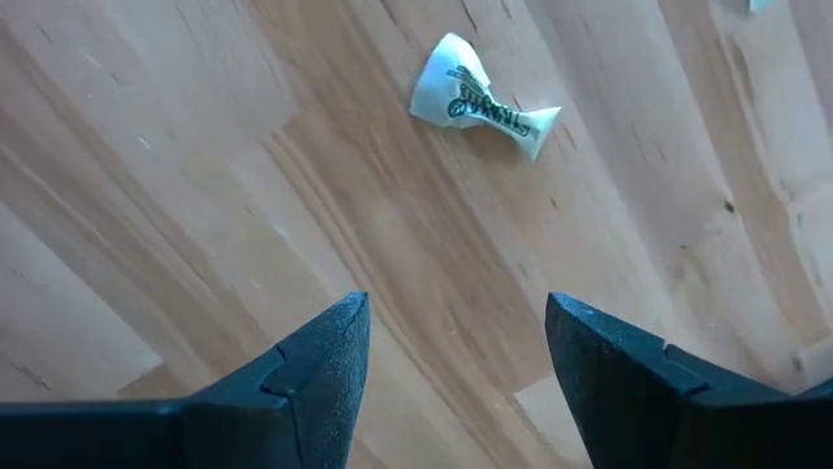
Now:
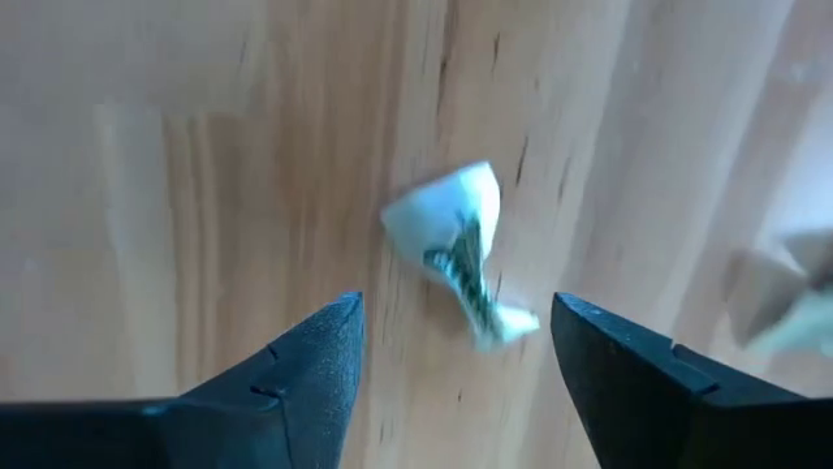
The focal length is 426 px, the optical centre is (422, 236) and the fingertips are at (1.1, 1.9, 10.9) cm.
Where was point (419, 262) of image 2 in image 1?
[449, 120]
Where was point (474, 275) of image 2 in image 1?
[486, 100]
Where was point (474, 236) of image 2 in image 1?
[467, 76]
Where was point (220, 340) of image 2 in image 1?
[375, 263]
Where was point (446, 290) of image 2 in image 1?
[478, 124]
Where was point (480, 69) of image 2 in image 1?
out of view
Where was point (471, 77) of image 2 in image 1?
out of view
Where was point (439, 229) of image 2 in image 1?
[445, 90]
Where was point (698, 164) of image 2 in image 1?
out of view
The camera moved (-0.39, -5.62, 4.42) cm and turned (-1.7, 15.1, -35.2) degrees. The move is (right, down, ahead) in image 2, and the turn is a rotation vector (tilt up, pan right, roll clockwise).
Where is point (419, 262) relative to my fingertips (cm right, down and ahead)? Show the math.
Same point in image 1: (449, 120)
Lens distortion: small
With the camera's turn undone = (449, 120) rotated by (1.7, -15.1, 35.2) degrees = (409, 111)
Disparity in y = 111 − 262 = -151 px
Pixels from centre = 111 − 236 = -125 px
Depth = (focal length × move down − pixels from centre × move ahead) / disparity = (426 × (-5.62) − (-125) × 4.42) / (-151) = (-2394.12 − (-552.5)) / (-151) = -1841.62 / (-151) = 12.2 cm
Right of the camera = (x − centre x) × depth / focal length = (419 − 422) × 12.2 / 426 = -0.1 cm
Down from the camera = (y − centre y) × depth / focal length = (262 − 236) × 12.2 / 426 = 0.7 cm
Offset = (right, down, depth) − fingertips = (-0.1, 0.7, 12.2) − (1.1, 1.9, 10.9) = (-1.2, -1.2, 1.3) cm
Between the fingers? no
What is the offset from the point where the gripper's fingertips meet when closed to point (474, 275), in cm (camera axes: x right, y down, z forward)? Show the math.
Same point in image 1: (486, 100)
Lens distortion: small
With the camera's turn undone = (486, 100) rotated by (1.7, -15.1, 35.2) degrees = (449, 118)
Disparity in y = 118 − 275 = -157 px
Pixels from centre = 118 − 236 = -118 px
Depth = (focal length × move down − pixels from centre × move ahead) / disparity = (426 × (-5.62) − (-118) × 4.42) / (-157) = (-2394.12 − (-521.56)) / (-157) = -1872.56 / (-157) = 11.9 cm
Right of the camera = (x − centre x) × depth / focal length = (474 − 422) × 11.9 / 426 = 1.5 cm
Down from the camera = (y − centre y) × depth / focal length = (275 − 236) × 11.9 / 426 = 1.1 cm
Offset = (right, down, depth) − fingertips = (1.5, 1.1, 11.9) − (1.1, 1.9, 10.9) = (0.4, -0.8, 1.0) cm
Between the fingers? maybe
